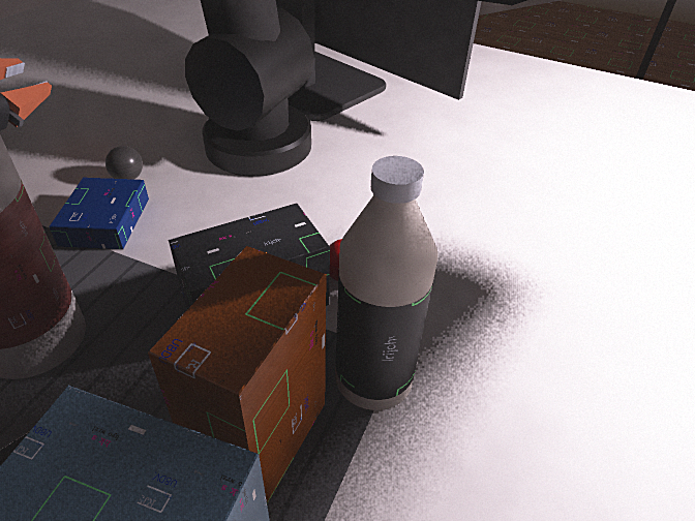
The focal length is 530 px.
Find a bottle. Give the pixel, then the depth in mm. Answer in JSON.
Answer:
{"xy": [384, 288], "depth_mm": 332}

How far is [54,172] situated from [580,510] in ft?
2.171

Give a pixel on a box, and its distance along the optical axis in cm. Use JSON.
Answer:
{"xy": [249, 360], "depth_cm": 27.8}

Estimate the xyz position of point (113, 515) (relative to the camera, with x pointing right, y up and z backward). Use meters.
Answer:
(-0.093, -0.101, -0.208)

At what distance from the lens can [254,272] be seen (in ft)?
1.070

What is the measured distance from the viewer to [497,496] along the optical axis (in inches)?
14.99

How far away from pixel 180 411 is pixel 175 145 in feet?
1.594

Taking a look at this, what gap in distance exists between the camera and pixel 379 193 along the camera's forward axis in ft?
1.015

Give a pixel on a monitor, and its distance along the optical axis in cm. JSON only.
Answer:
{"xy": [383, 42], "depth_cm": 70.7}

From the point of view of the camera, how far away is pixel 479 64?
3.040 ft

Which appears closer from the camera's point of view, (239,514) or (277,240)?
(239,514)

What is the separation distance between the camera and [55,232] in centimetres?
53.9

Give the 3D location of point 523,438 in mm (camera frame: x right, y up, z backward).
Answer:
(134, -136, -414)

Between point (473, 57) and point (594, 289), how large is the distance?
0.566 meters

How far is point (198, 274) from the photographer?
0.425 metres

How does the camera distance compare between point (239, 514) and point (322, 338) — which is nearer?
point (239, 514)

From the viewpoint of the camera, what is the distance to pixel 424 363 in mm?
462

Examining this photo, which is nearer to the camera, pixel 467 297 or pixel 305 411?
pixel 305 411

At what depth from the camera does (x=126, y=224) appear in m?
0.558

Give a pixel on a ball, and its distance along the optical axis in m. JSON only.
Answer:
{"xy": [123, 162], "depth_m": 0.614}

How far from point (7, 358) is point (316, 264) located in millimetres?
260
